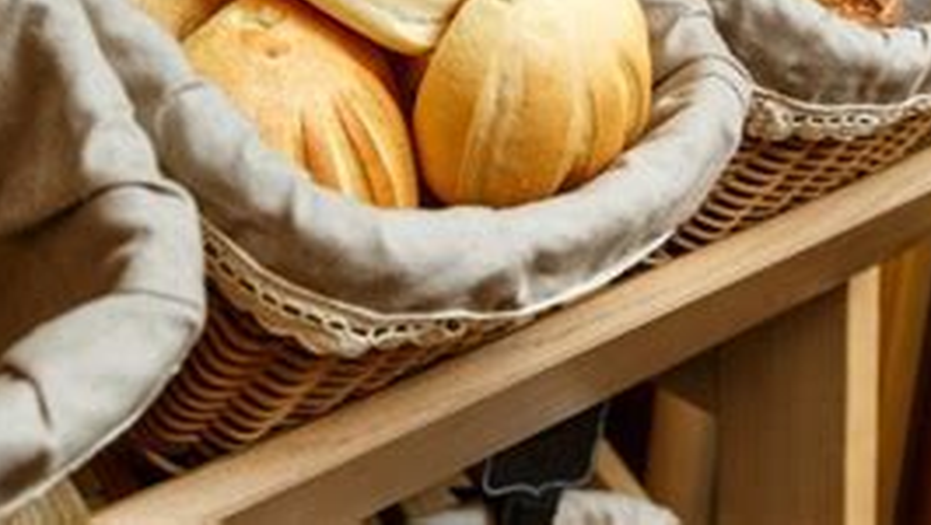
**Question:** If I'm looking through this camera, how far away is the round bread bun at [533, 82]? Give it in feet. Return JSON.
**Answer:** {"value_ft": 4.8}

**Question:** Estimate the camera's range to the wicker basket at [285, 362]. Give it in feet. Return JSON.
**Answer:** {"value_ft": 4.7}

